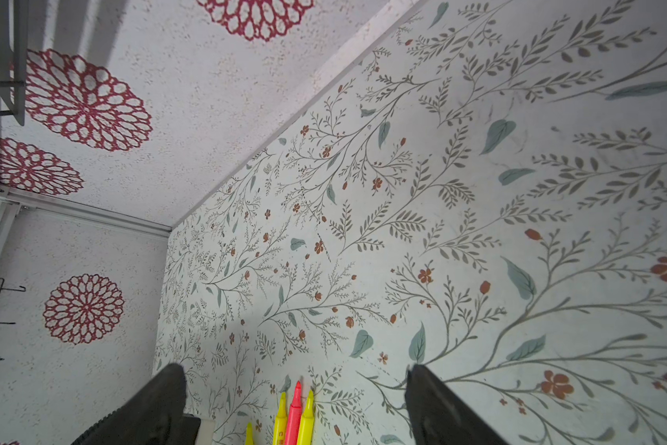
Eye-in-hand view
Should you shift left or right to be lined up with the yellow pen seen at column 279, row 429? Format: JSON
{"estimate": "left"}
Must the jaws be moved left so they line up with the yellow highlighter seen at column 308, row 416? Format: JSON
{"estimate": false}
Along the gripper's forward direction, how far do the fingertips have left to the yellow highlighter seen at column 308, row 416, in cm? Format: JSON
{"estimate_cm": 11.6}
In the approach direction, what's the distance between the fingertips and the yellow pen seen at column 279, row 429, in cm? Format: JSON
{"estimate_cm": 12.5}
